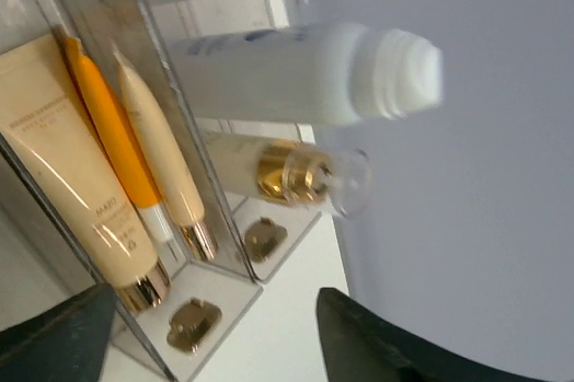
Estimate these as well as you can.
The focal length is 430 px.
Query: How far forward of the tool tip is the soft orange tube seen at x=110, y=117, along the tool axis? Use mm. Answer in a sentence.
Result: Along the tool axis, the soft orange tube seen at x=110, y=117 sits beyond the tool tip by 91 mm.
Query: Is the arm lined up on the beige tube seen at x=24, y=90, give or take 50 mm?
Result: Nope
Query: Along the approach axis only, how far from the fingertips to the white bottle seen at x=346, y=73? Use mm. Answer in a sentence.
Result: To be level with the white bottle seen at x=346, y=73, the gripper must still advance 77 mm.
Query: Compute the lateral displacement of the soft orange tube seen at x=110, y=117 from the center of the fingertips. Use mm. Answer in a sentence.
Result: Lining my fingers up with the soft orange tube seen at x=110, y=117 takes a sideways move of 52 mm to the left.
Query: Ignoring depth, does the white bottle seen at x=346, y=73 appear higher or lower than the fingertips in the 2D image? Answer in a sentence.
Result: In the 2D image, the white bottle seen at x=346, y=73 appears higher than the fingertips.
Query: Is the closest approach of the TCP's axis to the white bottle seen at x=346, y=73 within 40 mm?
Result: Nope
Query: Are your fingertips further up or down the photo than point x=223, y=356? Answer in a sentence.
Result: In the photo, the fingertips appear further up.
